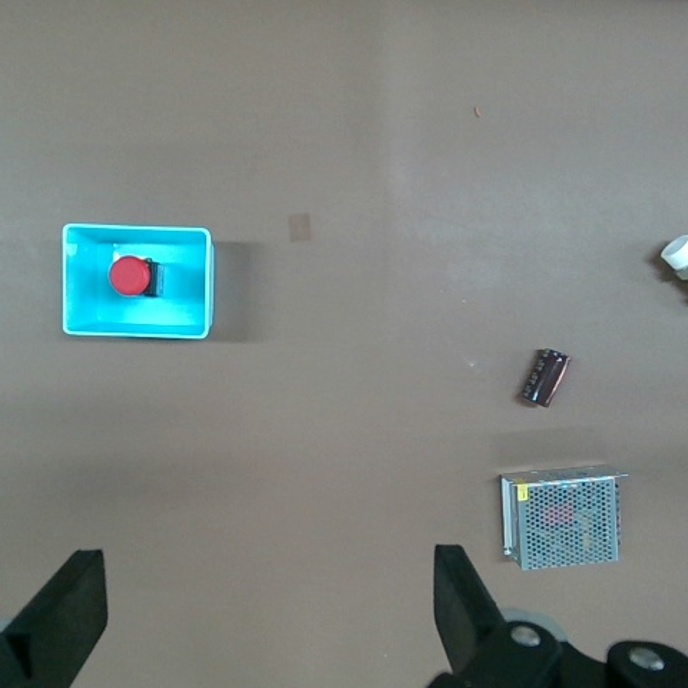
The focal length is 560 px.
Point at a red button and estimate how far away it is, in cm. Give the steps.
Location: (129, 273)
Edges: (109, 275), (149, 275)
Size in pixels = 149 - 109 = 40 px
True size ~ 3.8 cm
Distance = focal length * true size / size in pixels = 560 * 3.8 / 40 = 53.2 cm
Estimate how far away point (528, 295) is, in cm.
62.0
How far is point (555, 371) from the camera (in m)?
0.60
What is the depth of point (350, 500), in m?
0.64
